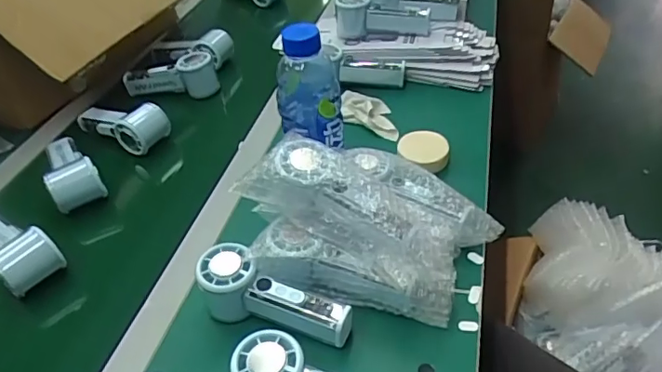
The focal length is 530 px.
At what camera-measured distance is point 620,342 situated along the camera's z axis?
700 mm

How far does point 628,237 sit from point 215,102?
71.9cm

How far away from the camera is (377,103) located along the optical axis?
30.73 inches

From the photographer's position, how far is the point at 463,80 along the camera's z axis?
0.793 m

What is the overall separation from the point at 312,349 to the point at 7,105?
2.017ft

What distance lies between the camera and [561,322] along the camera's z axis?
33.97 inches

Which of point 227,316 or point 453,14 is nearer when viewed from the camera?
point 227,316

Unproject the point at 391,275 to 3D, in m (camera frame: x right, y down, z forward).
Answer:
(0.055, 0.082, 0.480)

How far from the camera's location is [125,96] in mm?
877

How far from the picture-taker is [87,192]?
658mm

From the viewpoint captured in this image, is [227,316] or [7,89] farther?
[7,89]

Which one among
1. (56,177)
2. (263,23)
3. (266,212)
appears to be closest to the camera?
(266,212)

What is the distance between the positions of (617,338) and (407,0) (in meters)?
0.579

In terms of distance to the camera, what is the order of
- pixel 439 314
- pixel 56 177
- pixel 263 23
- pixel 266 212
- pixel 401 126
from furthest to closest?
1. pixel 263 23
2. pixel 401 126
3. pixel 56 177
4. pixel 266 212
5. pixel 439 314

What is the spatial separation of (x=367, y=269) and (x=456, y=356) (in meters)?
0.115

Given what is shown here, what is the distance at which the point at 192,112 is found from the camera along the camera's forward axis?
2.984 ft

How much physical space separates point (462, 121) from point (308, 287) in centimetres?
37.2

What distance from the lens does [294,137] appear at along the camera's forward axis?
0.545 m

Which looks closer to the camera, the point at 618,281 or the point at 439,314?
the point at 439,314

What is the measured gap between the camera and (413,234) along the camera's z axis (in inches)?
18.85

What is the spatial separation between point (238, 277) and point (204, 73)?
465 millimetres

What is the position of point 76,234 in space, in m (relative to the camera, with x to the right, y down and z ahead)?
(-0.334, 0.064, 0.694)

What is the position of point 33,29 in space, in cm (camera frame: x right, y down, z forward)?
(-40.4, -21.3, 71.7)
